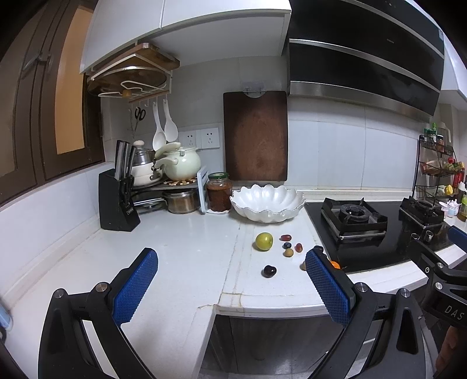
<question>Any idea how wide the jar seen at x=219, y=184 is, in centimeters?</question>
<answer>9.5 centimeters</answer>
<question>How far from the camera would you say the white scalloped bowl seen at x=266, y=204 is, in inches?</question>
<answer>29.2 inches</answer>
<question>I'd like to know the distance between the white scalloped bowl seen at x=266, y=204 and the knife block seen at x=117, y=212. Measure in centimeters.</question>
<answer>58.9 centimeters</answer>
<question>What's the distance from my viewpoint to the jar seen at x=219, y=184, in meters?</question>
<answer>0.678 meters</answer>
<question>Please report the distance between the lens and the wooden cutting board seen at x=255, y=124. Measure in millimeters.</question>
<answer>692 millimeters</answer>
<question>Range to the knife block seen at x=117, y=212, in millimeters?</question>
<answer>553 millimeters</answer>
